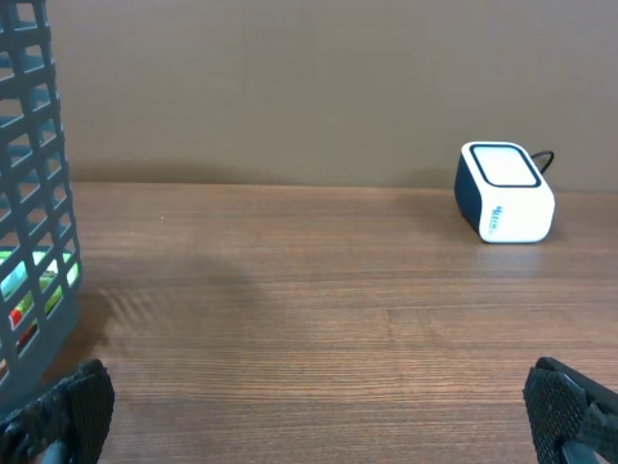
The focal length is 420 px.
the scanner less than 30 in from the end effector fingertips yes
